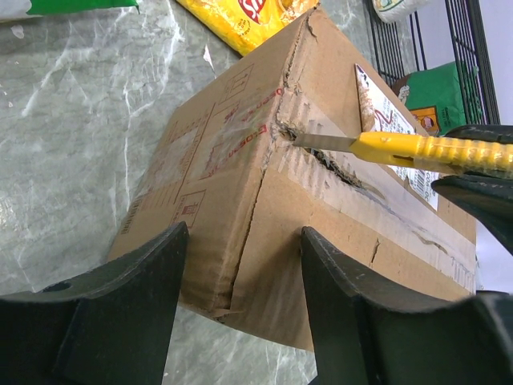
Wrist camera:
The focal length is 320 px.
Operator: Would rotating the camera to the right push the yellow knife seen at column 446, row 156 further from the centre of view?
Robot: No
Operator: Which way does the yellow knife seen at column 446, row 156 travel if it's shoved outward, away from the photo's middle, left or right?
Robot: Right
